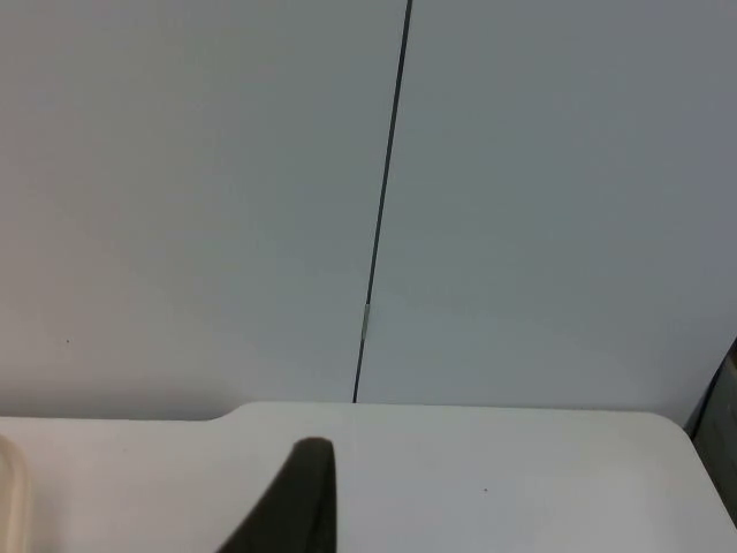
Question: i need the depth for the grey partition wall at (174, 173)
In m, please. Answer in JSON.
Answer: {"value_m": 0.584}

Question: How far does the spot at (316, 327) lie from the point of view of this shot (m)? Answer in JSON.
Answer: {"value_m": 0.700}

Question: How much further from the lens than the spot at (646, 126) is the spot at (364, 493) (m)? Answer in JSON.
Answer: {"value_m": 0.100}

Question: Out of the spot at (486, 168) and the spot at (470, 341), which is closer in? Answer in JSON.
Answer: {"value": "spot at (486, 168)"}

